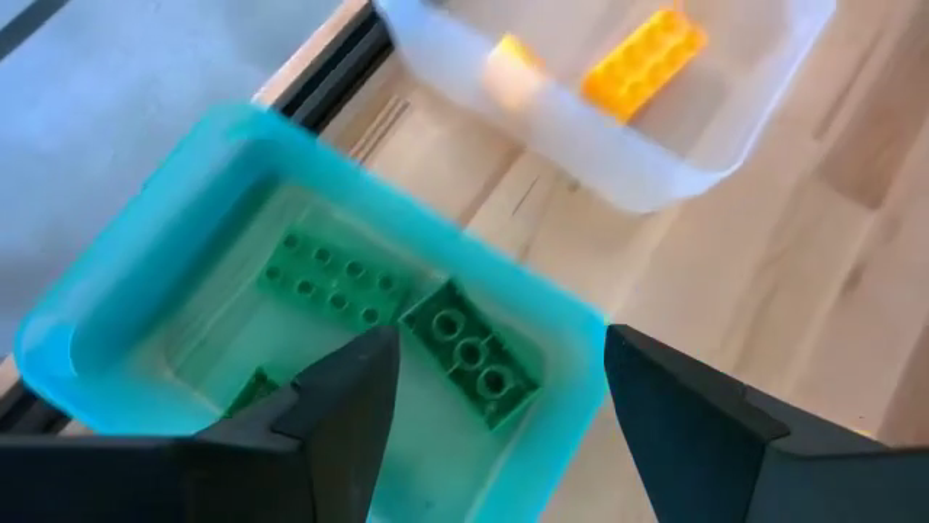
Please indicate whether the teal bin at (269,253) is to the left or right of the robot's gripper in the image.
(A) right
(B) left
B
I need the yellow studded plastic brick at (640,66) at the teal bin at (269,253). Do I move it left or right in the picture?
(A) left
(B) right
A
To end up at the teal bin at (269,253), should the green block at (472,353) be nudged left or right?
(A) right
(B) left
B
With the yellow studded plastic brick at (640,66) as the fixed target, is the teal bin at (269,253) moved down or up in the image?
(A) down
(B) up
B
